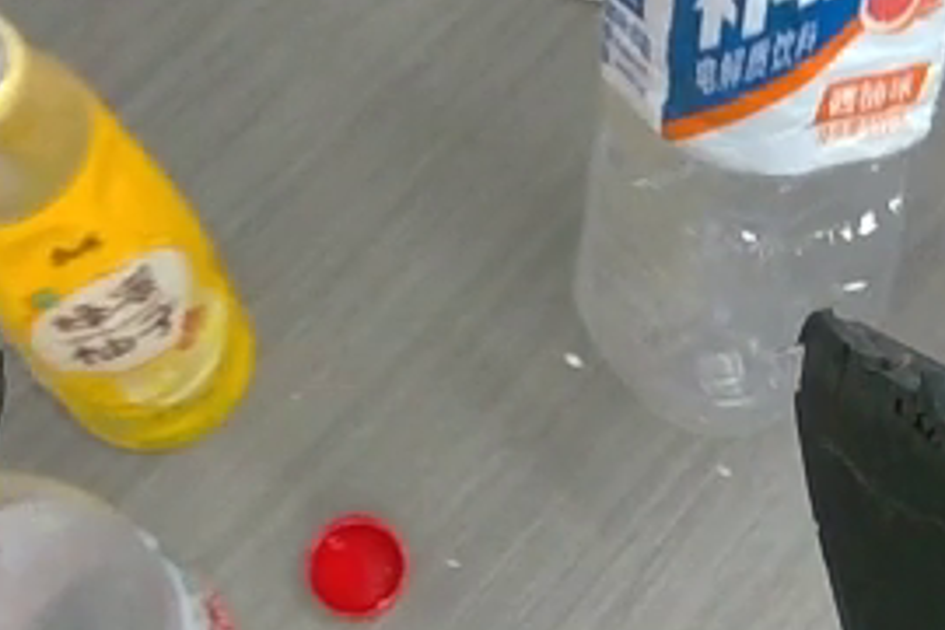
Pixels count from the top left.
### If a horizontal line swept down the image from its top edge, which would it touch first, the juice bottle seen at (85, 253) or the red cap seen at (358, 565)?
the juice bottle

### Suppose I rotate this shot 90° clockwise to make it portrait. Will the red cap seen at (358, 565) sit lower or higher in the frame than the juice bottle seen at (85, 253)?
lower

### If a tool sweeps the red cap seen at (358, 565) leftward in the camera image, does the red cap seen at (358, 565) get closer to the juice bottle seen at (85, 253)?
yes

